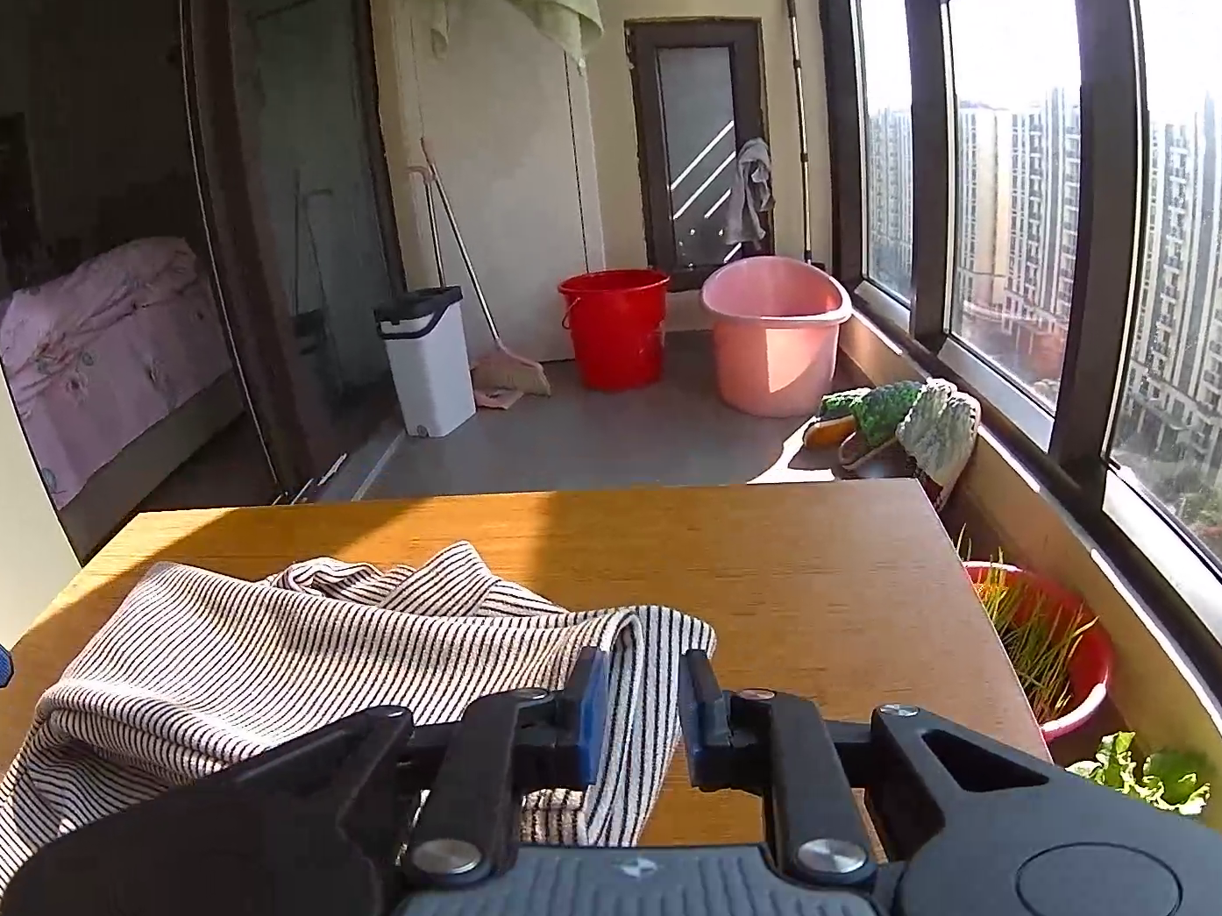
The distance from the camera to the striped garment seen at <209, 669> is 0.231 m.
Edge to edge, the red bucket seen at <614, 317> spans 0.281 m.
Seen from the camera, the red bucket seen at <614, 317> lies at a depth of 1.870 m.
